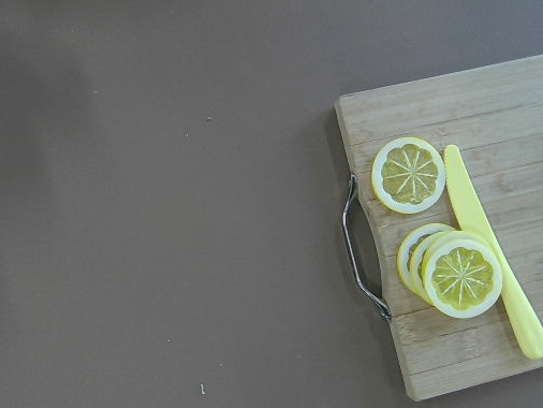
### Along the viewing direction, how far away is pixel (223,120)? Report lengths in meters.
The depth is 0.394 meters.

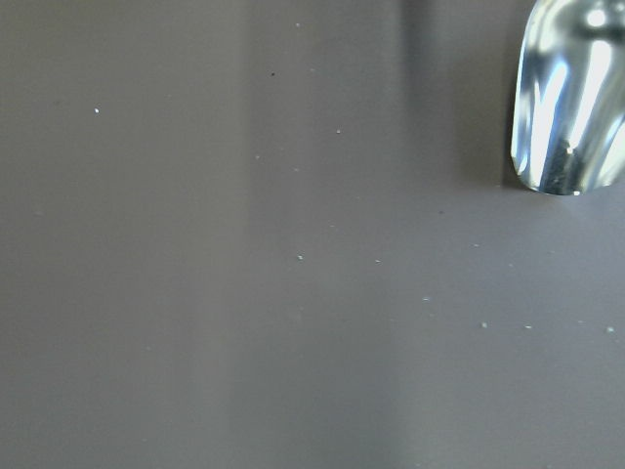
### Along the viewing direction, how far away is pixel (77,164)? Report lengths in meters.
The depth is 0.370 meters.

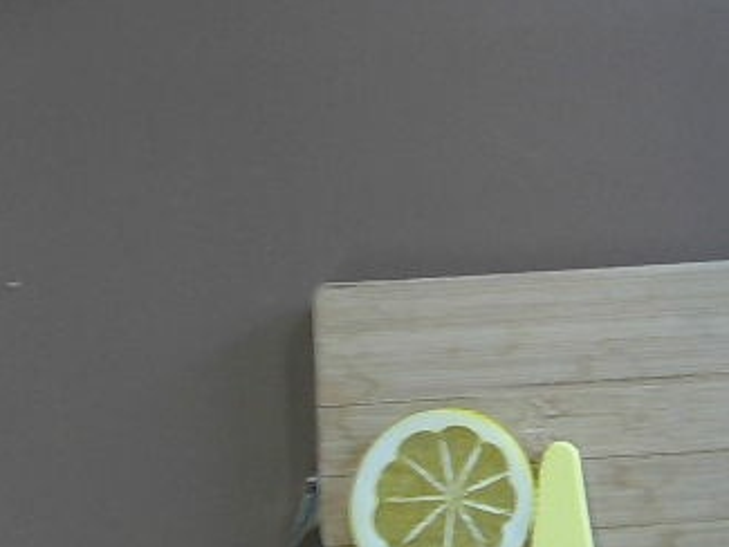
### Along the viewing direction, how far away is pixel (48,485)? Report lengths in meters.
The depth is 0.345 meters.

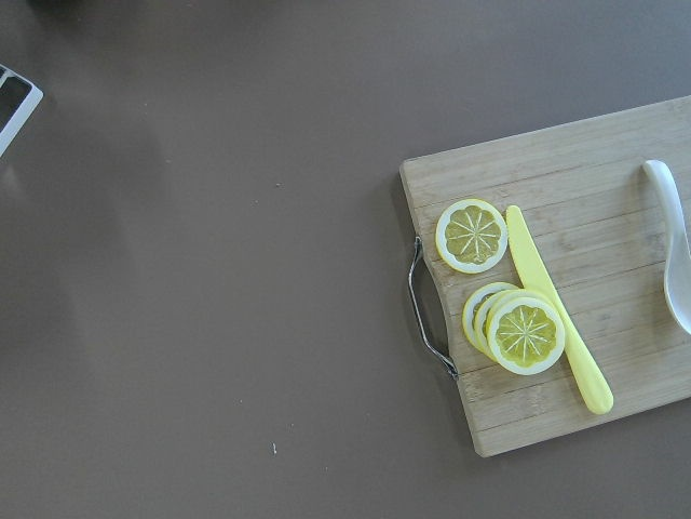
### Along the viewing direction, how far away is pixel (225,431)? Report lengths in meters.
The depth is 0.381 meters.

